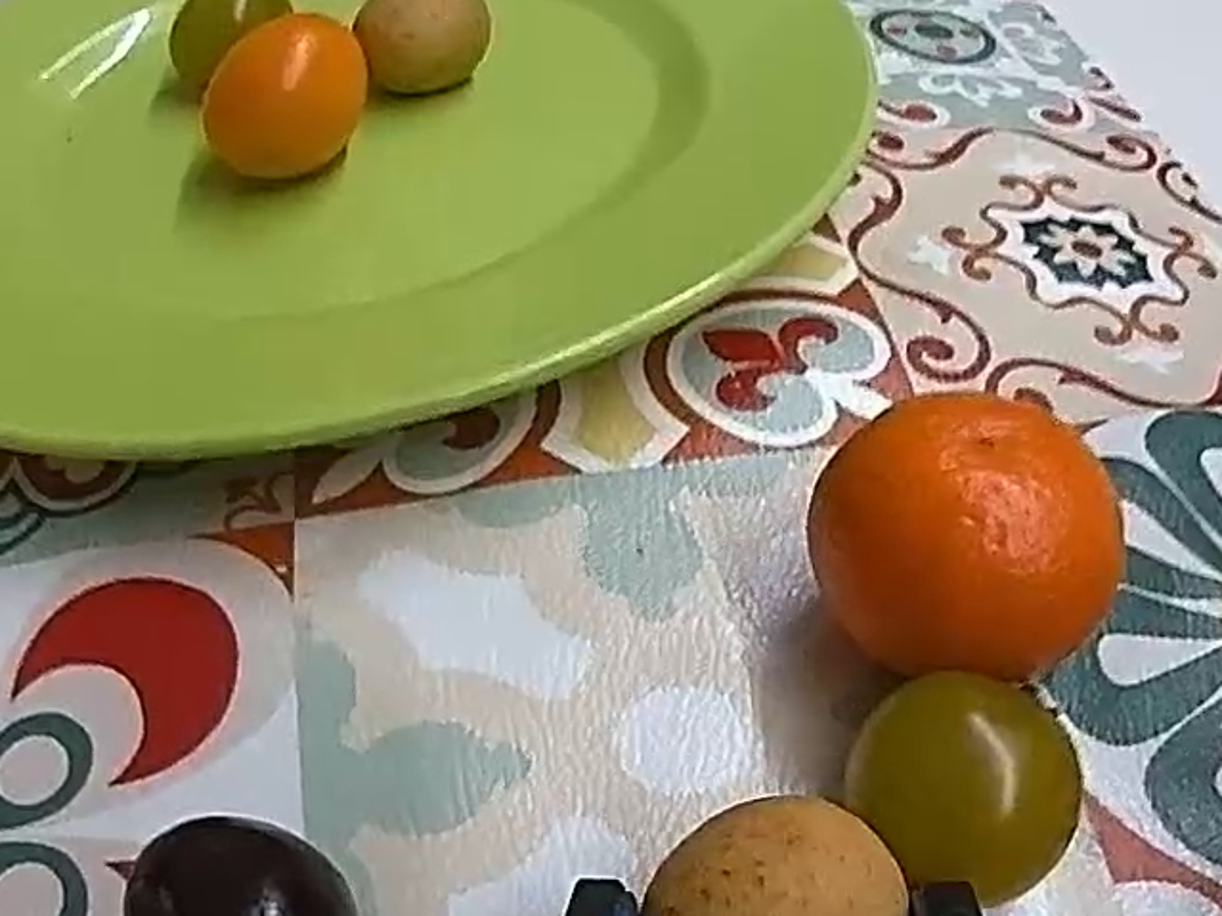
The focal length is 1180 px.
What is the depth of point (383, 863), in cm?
13.5
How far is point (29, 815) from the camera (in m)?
0.131
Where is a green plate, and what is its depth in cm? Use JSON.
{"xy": [35, 253], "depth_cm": 18.3}
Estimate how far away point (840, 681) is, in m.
0.158
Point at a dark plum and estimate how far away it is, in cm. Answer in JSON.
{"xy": [236, 909], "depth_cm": 10.9}
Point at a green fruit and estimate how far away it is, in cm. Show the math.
Pixel: (959, 763)
Edge pixels: (883, 701), (1051, 869)
Size in pixels = √((1051 - 883)² + (869 - 701)²) = 238 px
Real size ≈ 2.7 cm
Depth = focal length · real size / size in pixels = 1180 · 2.7 / 238 = 13.4 cm
